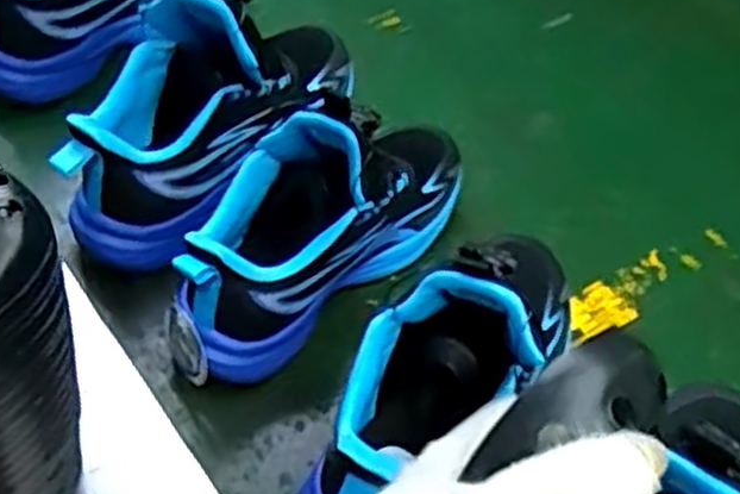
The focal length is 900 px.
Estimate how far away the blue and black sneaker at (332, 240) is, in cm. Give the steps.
Edges: (174, 365), (453, 141)
Physical span parallel to the image plane ≈ 21.7 cm
Apparent span = √((453 − 174)² + (365 − 141)²) = 358 px
Depth = focal length × physical span / apparent span = 900 × 21.7 / 358 = 54.6 cm
